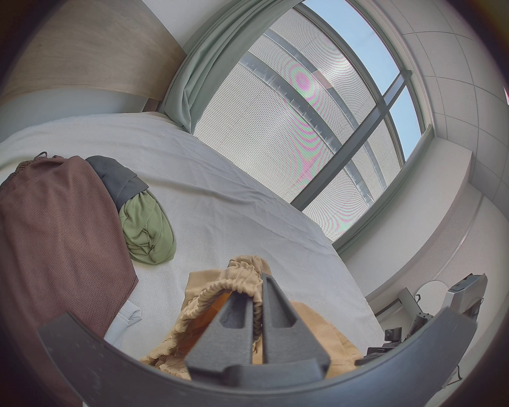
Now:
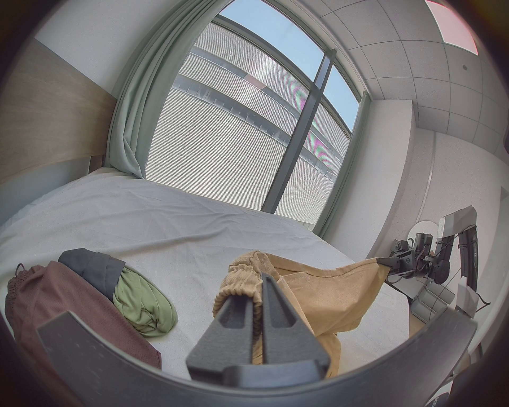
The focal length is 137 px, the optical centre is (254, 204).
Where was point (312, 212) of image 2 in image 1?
[338, 227]
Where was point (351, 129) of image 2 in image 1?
[406, 159]
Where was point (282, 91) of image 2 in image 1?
[348, 96]
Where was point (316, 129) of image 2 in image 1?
[370, 147]
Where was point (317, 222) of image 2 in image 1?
[339, 238]
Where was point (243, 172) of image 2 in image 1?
[286, 162]
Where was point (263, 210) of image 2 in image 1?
[292, 204]
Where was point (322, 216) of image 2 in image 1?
[346, 235]
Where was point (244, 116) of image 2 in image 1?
[302, 111]
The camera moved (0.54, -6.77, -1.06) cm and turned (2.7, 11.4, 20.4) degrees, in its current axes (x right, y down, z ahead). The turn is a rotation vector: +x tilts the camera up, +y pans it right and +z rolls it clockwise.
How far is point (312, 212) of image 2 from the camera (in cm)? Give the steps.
Match in image 1: (338, 227)
Lens distortion: too large to triangulate
Depth ≈ 193.5 cm
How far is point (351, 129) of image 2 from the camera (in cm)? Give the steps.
Match in image 1: (406, 159)
Lens distortion: too large to triangulate
Depth ≈ 180.1 cm
